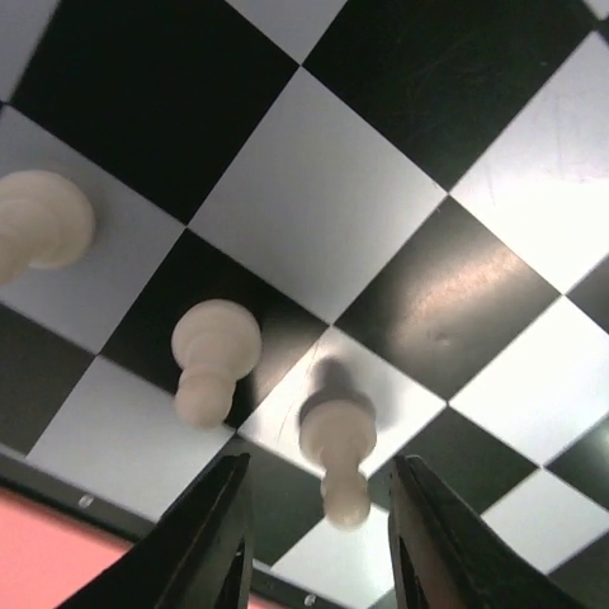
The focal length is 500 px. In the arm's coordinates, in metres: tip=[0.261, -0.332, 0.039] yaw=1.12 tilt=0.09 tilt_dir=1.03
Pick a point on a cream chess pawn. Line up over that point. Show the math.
Cream chess pawn: pixel (36, 225)
Where the gripper would land: (323, 486)
Error right in the image: about -0.041 m
Error up in the image: about 0.052 m
Image right, in the arm's axes = (cos(yaw), sin(yaw)) = (cos(1.12), sin(1.12)) = (0.436, 0.900)
Image up, in the arm's axes = (-sin(yaw), cos(yaw)) = (-0.900, 0.436)
Move = error right * image right + error up * image up = -0.041 * (0.436, 0.900) + 0.052 * (-0.900, 0.436) = (-0.065, -0.014) m
New position = tip + move = (0.261, -0.332) + (-0.065, -0.014) = (0.196, -0.346) m
Length of the move = sqrt((-0.065)^2 + (-0.014)^2) = 0.066 m
Lined up to begin with (within 0.02 m)? 0.066 >= 0.02, so no
